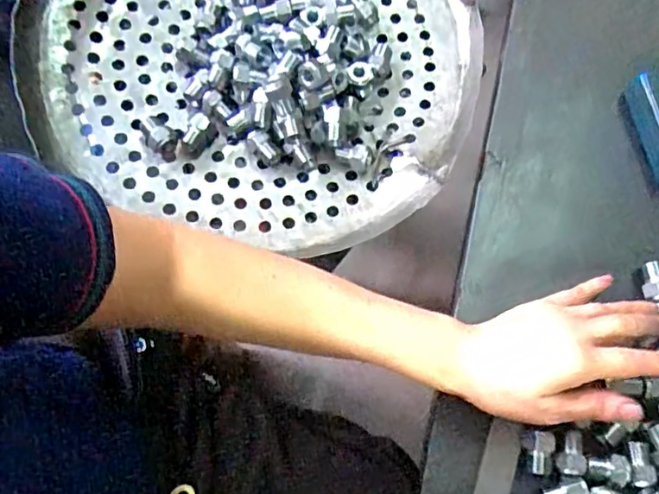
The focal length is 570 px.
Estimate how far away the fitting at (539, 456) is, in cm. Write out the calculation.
Edges: (538, 430), (538, 477)
Actual size ≈ 3.2 cm
Size in pixels = 477 − 430 = 47 px
Depth = focal length × actual size ÷ size in pixels = 570 × 3.2 ÷ 47 = 38.8 cm
